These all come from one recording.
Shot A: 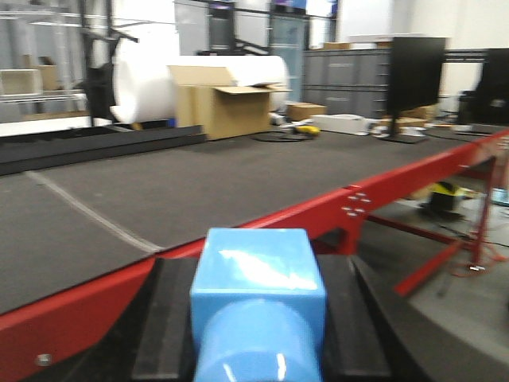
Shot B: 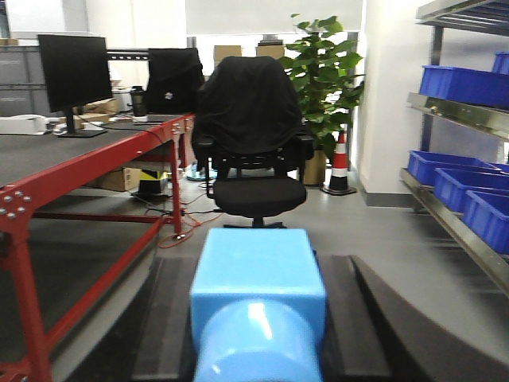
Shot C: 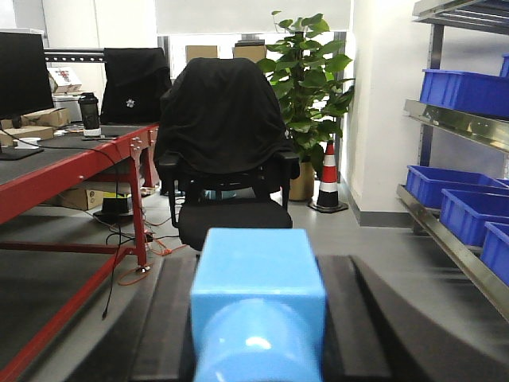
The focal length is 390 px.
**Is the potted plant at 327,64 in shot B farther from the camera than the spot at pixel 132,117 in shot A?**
Yep

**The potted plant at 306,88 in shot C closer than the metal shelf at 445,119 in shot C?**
Nope

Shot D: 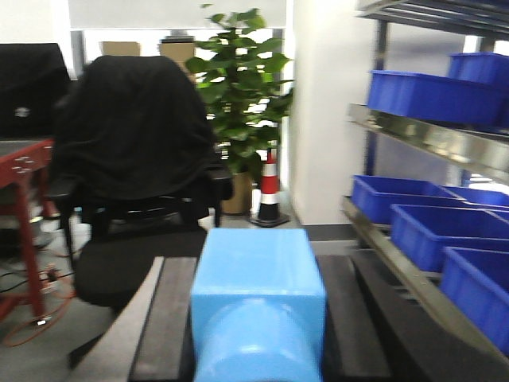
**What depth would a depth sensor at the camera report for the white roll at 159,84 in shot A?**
195 cm

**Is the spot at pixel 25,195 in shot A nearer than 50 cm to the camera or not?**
Nope

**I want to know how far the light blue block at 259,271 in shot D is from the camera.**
9 cm

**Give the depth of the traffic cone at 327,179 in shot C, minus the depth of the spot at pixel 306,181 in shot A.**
166 cm

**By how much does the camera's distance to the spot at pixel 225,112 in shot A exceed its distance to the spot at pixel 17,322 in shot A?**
125 cm

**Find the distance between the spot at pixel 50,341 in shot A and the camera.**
59 cm

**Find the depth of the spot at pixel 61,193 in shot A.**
114 cm

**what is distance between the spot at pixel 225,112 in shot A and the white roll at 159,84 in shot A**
39 cm

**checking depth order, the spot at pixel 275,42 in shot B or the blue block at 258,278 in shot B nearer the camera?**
The blue block at 258,278 in shot B

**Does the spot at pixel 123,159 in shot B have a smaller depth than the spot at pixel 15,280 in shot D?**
Yep

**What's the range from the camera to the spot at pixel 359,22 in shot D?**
208 cm

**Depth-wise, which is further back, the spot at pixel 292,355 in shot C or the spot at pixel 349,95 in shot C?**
The spot at pixel 349,95 in shot C

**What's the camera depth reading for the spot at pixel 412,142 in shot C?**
240 cm

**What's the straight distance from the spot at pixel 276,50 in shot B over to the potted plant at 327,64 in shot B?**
42 cm

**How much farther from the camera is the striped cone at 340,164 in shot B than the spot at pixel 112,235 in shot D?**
161 cm

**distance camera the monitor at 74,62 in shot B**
181 cm

